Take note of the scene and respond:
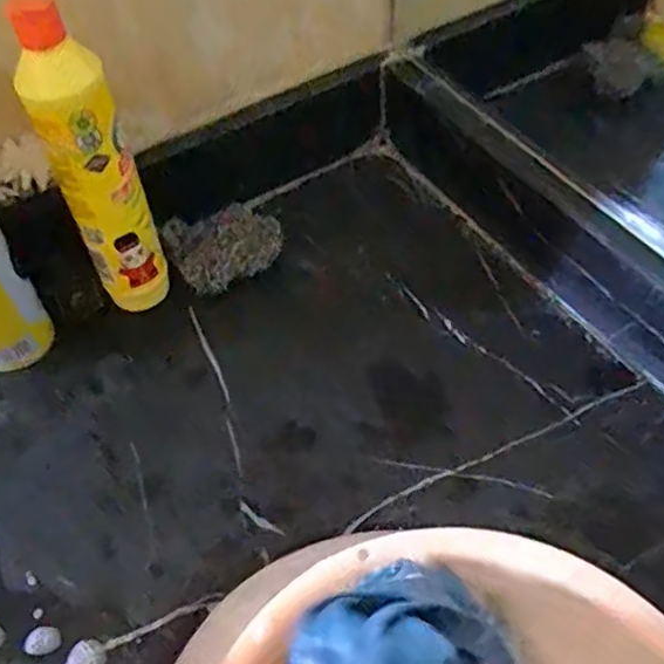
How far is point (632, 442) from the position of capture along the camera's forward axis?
19.33 inches

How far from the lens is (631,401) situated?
51.2cm

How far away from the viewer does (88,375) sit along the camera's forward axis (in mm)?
546

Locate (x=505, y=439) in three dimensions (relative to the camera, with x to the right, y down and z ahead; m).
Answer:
(0.120, 0.075, 0.494)

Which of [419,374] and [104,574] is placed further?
[419,374]

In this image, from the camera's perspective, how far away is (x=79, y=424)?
0.524m

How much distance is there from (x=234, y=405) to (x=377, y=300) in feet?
0.477

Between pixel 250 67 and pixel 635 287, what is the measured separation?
1.121 feet

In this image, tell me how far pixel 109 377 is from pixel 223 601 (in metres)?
0.199

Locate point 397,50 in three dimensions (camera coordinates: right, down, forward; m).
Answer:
(0.056, -0.244, 0.647)

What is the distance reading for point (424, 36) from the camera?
2.175 feet

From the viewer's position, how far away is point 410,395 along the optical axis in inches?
20.52

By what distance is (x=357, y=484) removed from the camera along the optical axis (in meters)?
0.479

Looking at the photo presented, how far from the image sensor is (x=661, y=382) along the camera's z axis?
19.95 inches

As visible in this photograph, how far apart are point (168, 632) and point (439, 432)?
0.225 meters

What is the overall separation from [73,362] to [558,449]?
36.8 cm

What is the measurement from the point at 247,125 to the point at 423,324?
0.225 metres

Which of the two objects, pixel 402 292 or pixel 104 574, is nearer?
pixel 104 574

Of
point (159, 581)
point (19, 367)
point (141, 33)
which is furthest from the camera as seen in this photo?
point (19, 367)

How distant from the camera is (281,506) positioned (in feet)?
1.555

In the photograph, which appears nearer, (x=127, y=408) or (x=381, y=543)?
(x=381, y=543)

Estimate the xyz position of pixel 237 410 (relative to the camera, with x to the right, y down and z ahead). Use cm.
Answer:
(-7.0, 5.9, 52.1)

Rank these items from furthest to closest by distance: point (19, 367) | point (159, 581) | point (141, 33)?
point (19, 367) → point (141, 33) → point (159, 581)
